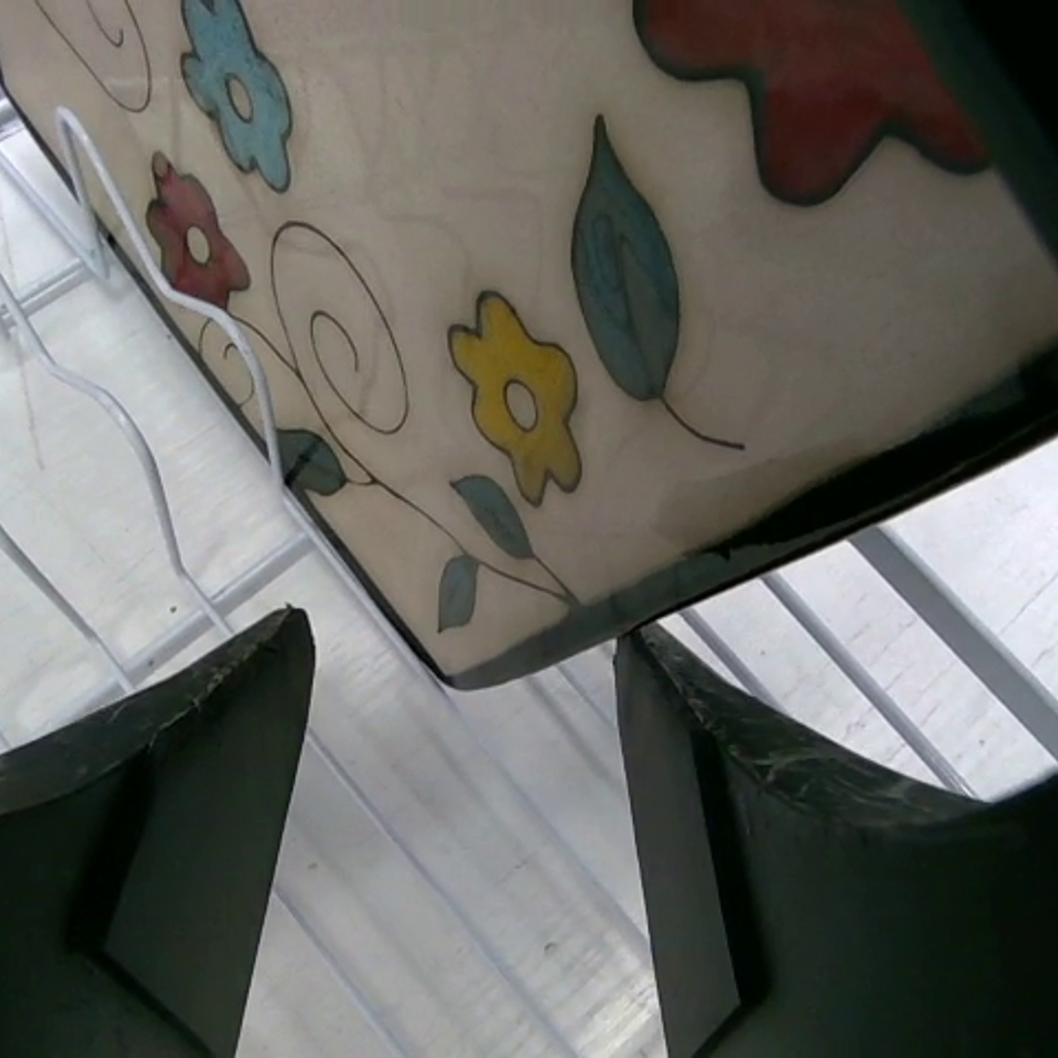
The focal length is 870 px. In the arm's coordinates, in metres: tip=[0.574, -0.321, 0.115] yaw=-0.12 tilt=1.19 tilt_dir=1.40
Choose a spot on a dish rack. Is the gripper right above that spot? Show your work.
Dish rack: at (45, 516)
Going straight down, the gripper lands at: (435, 698)
Gap right in the image ≈ -0.110 m
Gap up in the image ≈ 0.048 m
Image right, in the arm's axes = (cos(yaw), sin(yaw)) = (cos(-0.12), sin(-0.12)) = (0.993, -0.120)
Image up, in the arm's axes = (-sin(yaw), cos(yaw)) = (0.120, 0.993)
Move = gap right · image right + gap up · image up = -0.110 · (0.993, -0.120) + 0.048 · (0.120, 0.993) = (-0.103, 0.061) m
New position = tip + move = (0.574, -0.321) + (-0.103, 0.061) = (0.471, -0.260) m
Length of the move = √((-0.103)² + 0.061²) = 0.120 m
Lined up (within 0.02 m)? 0.120 ≥ 0.02, so no
